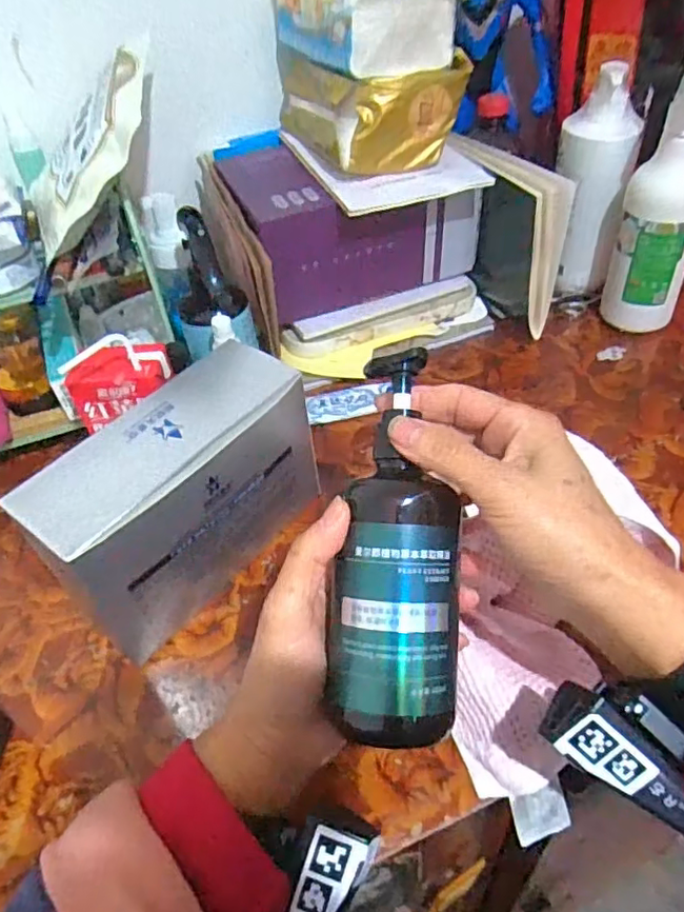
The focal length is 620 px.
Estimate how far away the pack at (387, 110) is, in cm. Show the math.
Edge pixels: (279, 71), (471, 75)
Actual size ≈ 16.9 cm
Size in pixels = √((471 - 279)² + (75 - 71)²) = 192 px
Depth = focal length · actual size / size in pixels = 620 · 16.9 / 192 = 54.6 cm
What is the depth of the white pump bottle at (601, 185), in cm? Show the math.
Edge pixels: (614, 60), (571, 296)
Actual size ≈ 22.0 cm
Size in pixels = √((614 - 571)² + (296 - 60)²) = 240 px
Depth = focal length · actual size / size in pixels = 620 · 22.0 / 240 = 56.8 cm
